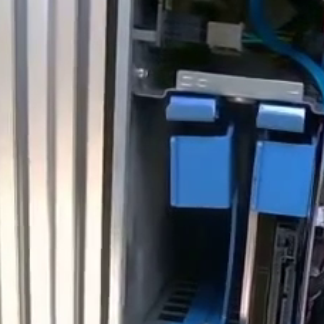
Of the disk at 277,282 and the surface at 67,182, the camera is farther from the surface at 67,182.
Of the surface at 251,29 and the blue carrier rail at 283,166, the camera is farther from the surface at 251,29.
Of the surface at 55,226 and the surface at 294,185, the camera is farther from the surface at 55,226.
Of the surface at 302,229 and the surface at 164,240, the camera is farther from the surface at 164,240.
